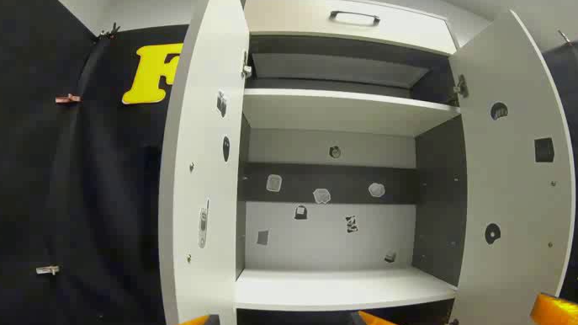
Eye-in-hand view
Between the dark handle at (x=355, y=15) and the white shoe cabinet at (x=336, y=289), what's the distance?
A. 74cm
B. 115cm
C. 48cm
A

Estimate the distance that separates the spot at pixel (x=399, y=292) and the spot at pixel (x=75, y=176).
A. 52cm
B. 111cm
B

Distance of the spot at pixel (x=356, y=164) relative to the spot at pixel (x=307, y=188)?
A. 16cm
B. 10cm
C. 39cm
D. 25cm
A

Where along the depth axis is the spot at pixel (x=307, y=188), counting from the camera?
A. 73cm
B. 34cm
A

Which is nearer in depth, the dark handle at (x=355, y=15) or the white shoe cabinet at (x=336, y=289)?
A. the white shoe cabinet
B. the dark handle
A

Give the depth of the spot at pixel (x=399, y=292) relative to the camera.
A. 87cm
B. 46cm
B

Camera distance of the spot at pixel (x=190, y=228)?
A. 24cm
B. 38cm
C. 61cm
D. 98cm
A

